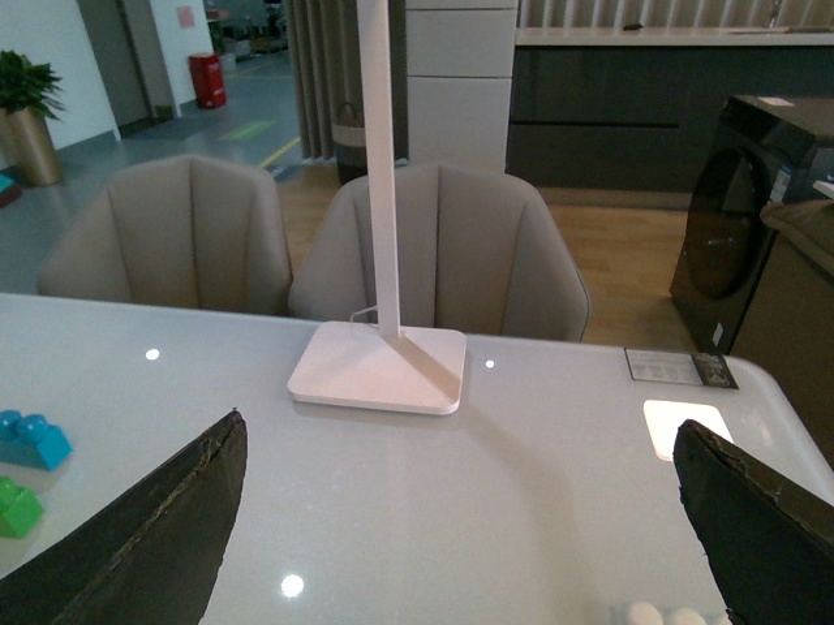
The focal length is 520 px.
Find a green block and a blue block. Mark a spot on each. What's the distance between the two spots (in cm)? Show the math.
Green block: at (21, 511), depth ≈ 48.1 cm
Blue block: at (35, 443), depth ≈ 53.2 cm
Difference in the image plane ≈ 5.7 cm
Depth difference = 53.2 − 48.1 = 5.1 cm
Distance = √(difference in the image plane² + depth difference²) = √(5.7² + 5.1²) = 7.6 cm
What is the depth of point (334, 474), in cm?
57.0
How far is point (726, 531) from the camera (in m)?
0.09
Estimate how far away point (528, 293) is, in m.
0.90
